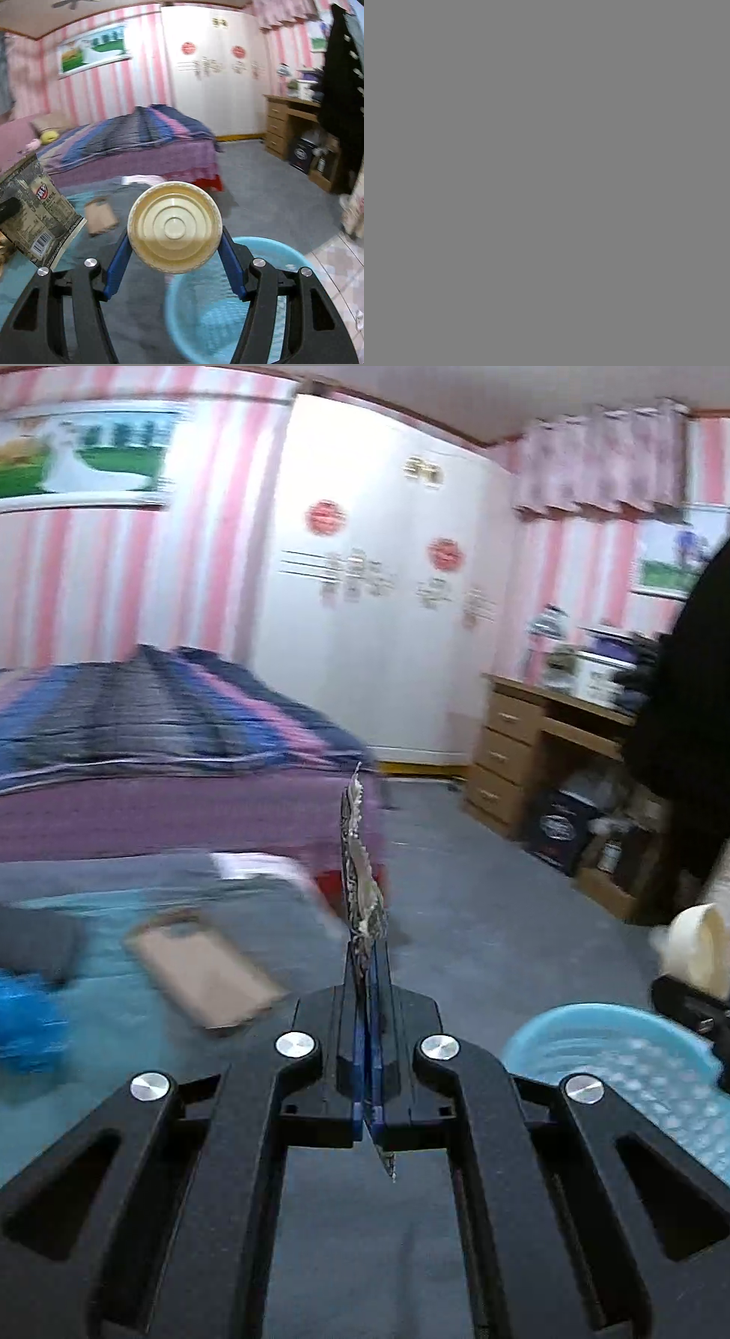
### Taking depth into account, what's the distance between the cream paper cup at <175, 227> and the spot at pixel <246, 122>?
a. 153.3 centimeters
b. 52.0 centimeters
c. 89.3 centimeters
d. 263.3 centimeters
d

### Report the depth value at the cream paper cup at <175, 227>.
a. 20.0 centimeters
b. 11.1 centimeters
b

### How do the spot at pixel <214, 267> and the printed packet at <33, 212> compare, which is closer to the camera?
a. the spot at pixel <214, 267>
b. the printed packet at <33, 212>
b

